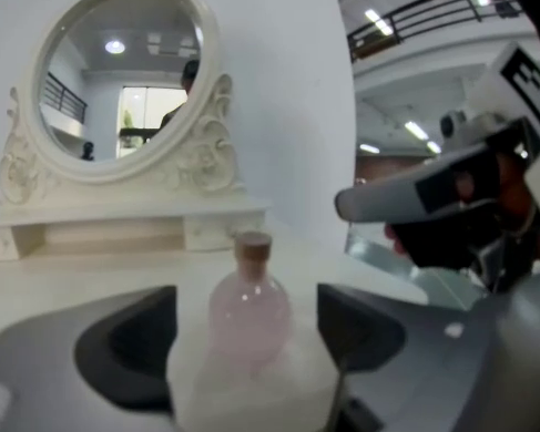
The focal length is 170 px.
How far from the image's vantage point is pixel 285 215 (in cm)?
55.8

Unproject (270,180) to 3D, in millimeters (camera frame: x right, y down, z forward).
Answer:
(1, -110, 500)

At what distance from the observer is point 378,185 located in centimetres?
9.0

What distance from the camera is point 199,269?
246 millimetres

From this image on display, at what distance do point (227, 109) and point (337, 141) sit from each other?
44.6 cm

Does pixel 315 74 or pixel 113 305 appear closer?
pixel 113 305

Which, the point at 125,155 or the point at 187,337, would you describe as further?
the point at 125,155

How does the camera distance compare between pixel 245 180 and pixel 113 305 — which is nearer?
pixel 113 305

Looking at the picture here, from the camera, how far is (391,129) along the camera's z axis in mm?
3179

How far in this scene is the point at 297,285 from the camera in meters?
0.23

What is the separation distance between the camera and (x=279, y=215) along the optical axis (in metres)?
0.55

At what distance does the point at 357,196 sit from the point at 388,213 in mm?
21

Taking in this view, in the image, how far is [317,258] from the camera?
31.9 cm

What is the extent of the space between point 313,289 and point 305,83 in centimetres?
62.6

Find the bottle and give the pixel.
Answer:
(250, 305)

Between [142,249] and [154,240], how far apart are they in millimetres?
42

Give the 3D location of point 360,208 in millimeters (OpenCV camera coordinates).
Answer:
(58, -4, 102)

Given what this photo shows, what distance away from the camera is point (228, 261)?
280 mm
